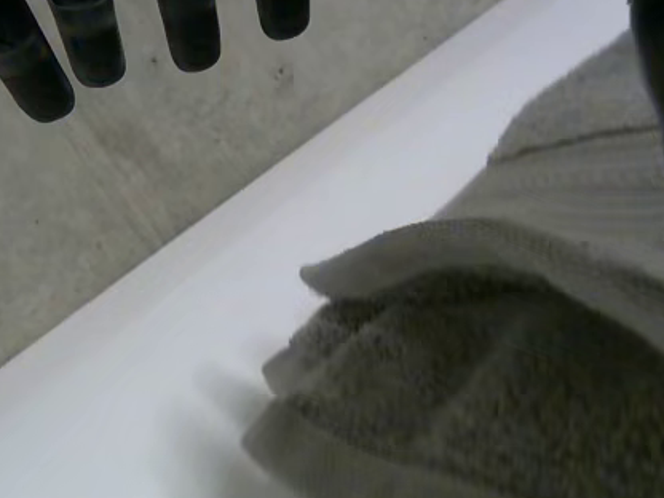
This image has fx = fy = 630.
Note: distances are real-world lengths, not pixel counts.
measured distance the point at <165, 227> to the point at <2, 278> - 0.156 meters
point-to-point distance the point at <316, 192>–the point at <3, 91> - 0.294 meters
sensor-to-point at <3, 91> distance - 0.539 meters
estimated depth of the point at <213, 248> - 0.510 meters
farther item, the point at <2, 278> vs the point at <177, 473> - the point at <2, 278>
